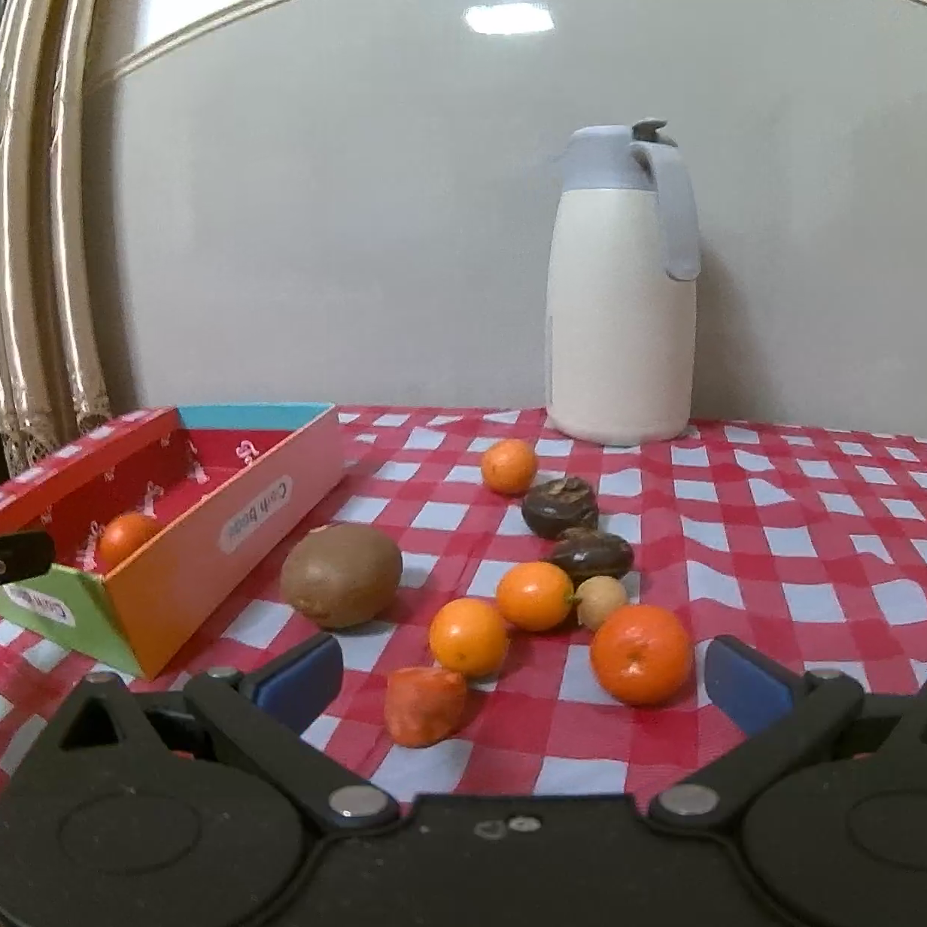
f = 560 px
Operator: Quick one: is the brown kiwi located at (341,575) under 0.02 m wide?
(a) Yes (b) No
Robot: b
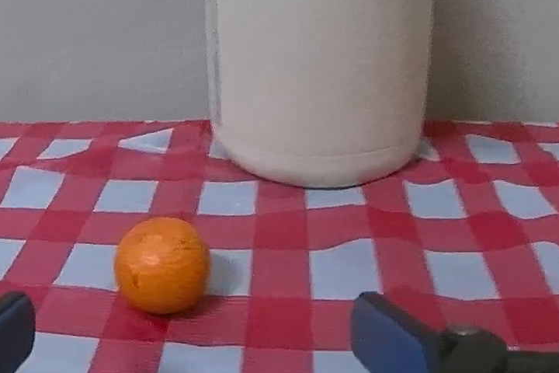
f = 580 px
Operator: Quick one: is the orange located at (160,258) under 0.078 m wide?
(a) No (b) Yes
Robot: b
